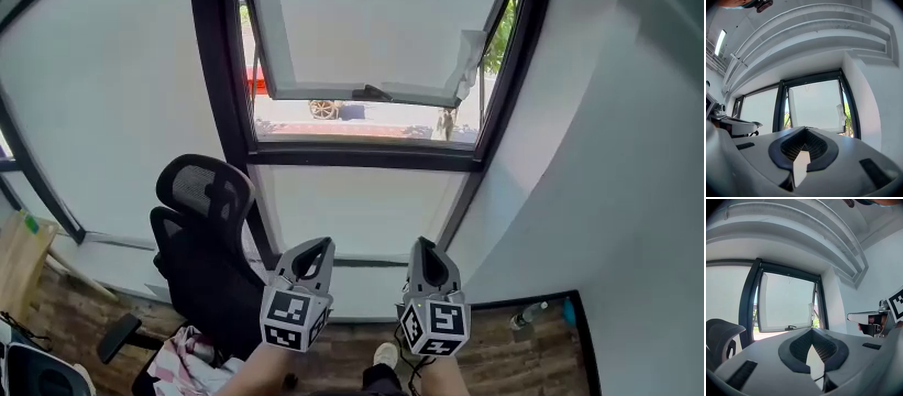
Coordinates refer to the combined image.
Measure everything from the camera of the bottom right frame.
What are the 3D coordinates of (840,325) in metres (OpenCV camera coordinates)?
(0.394, 0.319, 0.539)

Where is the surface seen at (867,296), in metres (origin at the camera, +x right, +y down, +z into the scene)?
(1.454, -0.028, 0.898)

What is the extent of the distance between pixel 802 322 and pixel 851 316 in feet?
2.815

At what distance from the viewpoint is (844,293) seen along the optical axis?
0.625 m

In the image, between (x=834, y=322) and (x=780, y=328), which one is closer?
(x=834, y=322)

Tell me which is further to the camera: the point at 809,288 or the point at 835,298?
the point at 809,288

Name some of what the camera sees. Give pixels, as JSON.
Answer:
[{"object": "window", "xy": [787, 302]}]

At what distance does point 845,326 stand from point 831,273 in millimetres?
696

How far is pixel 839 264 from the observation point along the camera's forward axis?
918 mm

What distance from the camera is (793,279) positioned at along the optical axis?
833 mm

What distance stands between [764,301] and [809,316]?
2.322 feet

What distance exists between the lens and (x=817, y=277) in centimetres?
87.9

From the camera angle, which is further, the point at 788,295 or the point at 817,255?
the point at 788,295

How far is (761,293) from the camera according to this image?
0.659m

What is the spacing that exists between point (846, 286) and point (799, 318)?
999 millimetres

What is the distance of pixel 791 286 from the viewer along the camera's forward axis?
0.827 metres

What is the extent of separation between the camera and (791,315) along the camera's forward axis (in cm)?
83.3

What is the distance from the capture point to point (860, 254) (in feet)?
2.056
